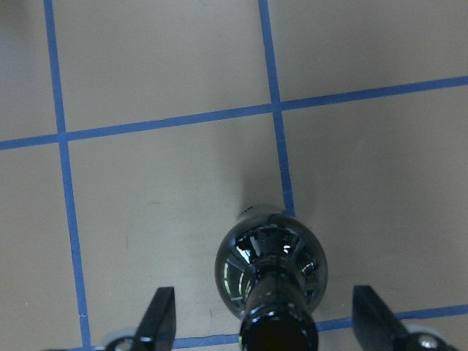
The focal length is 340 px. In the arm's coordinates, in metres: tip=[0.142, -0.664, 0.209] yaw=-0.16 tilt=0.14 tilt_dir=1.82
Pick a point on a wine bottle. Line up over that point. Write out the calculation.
Wine bottle: at (270, 256)
Spot straight below the gripper: (262, 298)
Offset right in the picture ≈ 0.006 m
Offset up in the picture ≈ 0.014 m
Picture right, in the arm's axes = (cos(yaw), sin(yaw)) = (cos(-0.16), sin(-0.16)) = (0.987, -0.159)
Picture up, in the arm's axes = (-sin(yaw), cos(yaw)) = (0.159, 0.987)
Move = offset right * picture right + offset up * picture up = 0.006 * (0.987, -0.159) + 0.014 * (0.159, 0.987) = (0.008, 0.013) m
Target = tip + move = (0.142, -0.664) + (0.008, 0.013) = (0.150, -0.651) m
Distance to move = sqrt(0.008^2 + 0.013^2) = 0.015 m
Lined up to begin with (within 0.02 m)? 0.015 < 0.02, so yes
